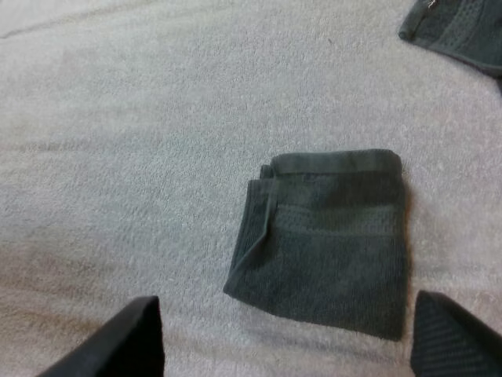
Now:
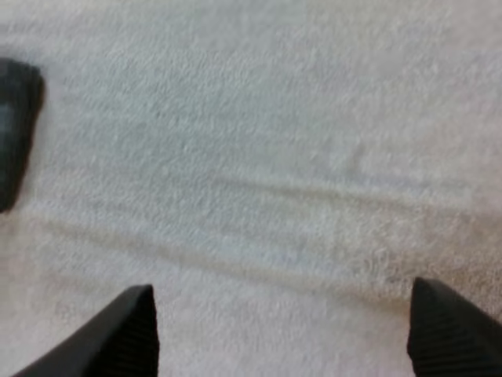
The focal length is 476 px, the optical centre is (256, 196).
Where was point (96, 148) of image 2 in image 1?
[134, 249]
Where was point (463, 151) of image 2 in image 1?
[474, 237]
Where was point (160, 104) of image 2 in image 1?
[194, 207]
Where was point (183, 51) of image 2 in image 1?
[214, 160]
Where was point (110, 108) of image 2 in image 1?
[147, 212]
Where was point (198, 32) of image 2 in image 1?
[226, 144]
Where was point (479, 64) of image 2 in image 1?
[478, 162]
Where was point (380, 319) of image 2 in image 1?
out of view
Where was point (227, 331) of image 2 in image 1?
out of view
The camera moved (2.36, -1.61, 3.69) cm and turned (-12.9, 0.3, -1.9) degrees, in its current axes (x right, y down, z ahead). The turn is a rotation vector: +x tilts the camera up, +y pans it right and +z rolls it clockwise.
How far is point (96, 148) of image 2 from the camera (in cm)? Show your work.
Same point in image 1: (134, 249)
Lens distortion: small
Without the rotation = (134, 249) rotated by (12.9, -0.3, 1.9) degrees = (131, 137)
Parallax in x = 131 − 96 = 35 px
Pixels from centre = 131 − 256 = -125 px
Depth = (focal length × move right − pixels from centre × move ahead) ÷ parallax = (476 × 2.36 − (-125) × 3.69) ÷ 35 = (1123.36 − (-461.25)) ÷ 35 = 1584.61 ÷ 35 = 45.3 cm
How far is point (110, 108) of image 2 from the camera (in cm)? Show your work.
Same point in image 1: (147, 212)
Lens distortion: small
Without the rotation = (147, 212) rotated by (12.9, -0.3, 1.9) degrees = (144, 100)
Parallax in x = 144 − 110 = 34 px
Pixels from centre = 144 − 256 = -112 px
Depth = (focal length × move right − pixels from centre × move ahead) ÷ parallax = (476 × 2.36 − (-112) × 3.69) ÷ 34 = (1123.36 − (-413.28)) ÷ 34 = 1536.64 ÷ 34 = 45.2 cm
